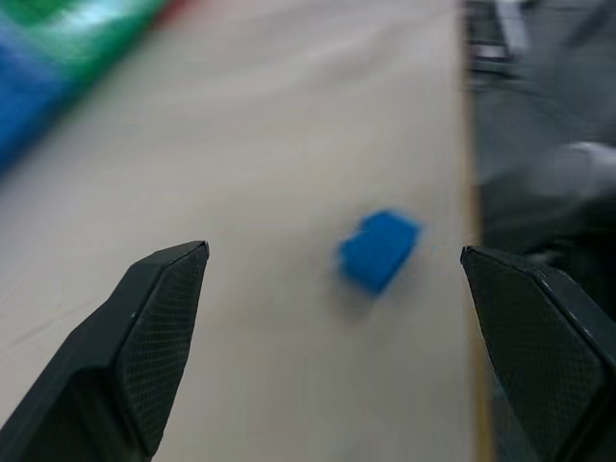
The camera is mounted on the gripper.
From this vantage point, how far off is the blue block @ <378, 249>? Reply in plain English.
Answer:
The distance from the camera to the blue block @ <378, 249> is 15.4 cm.
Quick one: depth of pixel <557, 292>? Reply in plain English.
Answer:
Judging by eye, pixel <557, 292> is 6.9 cm from the camera.
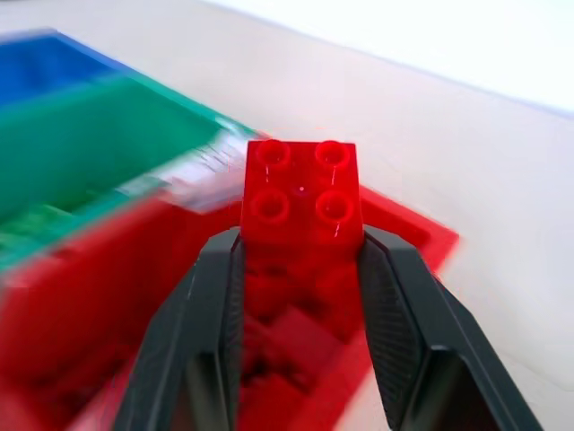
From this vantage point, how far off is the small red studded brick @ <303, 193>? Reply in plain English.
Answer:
The distance from the camera to the small red studded brick @ <303, 193> is 9.4 cm.
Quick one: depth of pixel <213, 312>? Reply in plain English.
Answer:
Judging by eye, pixel <213, 312> is 6.2 cm from the camera.
